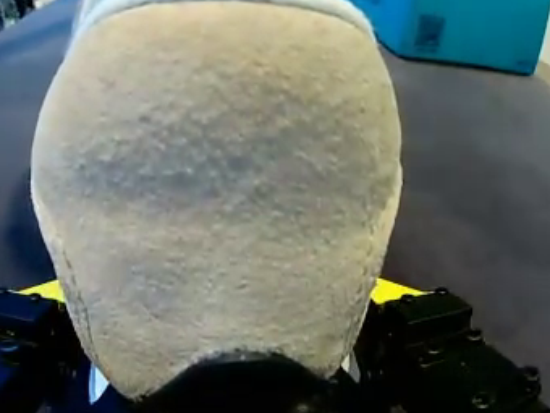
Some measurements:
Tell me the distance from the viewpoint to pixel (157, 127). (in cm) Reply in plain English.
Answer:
I'd say 4.9 cm.
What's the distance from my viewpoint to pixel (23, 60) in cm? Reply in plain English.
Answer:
Close to 30.5 cm.
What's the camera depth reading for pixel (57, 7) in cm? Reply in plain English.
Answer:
Roughly 52.7 cm.
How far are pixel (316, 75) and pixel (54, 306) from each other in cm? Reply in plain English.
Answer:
Looks like 7.9 cm.
